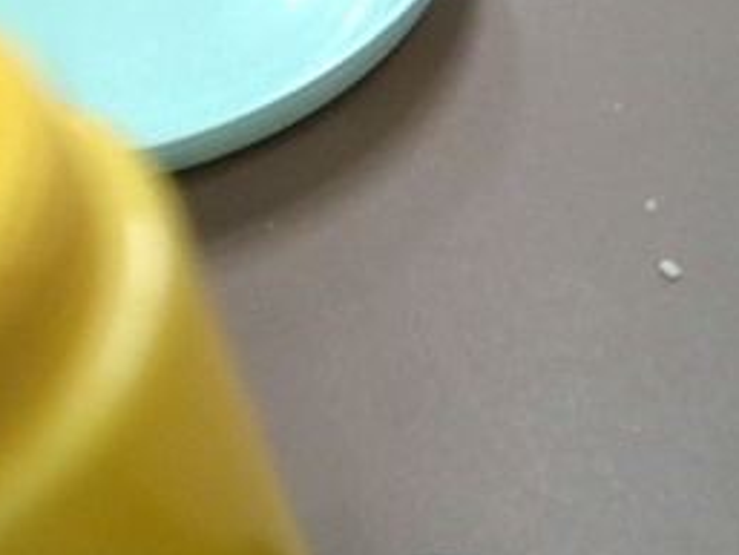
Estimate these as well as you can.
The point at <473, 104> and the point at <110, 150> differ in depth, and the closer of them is the point at <110, 150>.
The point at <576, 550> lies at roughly eight inches from the camera.
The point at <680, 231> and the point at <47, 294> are eight inches apart.
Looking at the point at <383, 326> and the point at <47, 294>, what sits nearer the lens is the point at <47, 294>.
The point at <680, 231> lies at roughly ten inches from the camera.
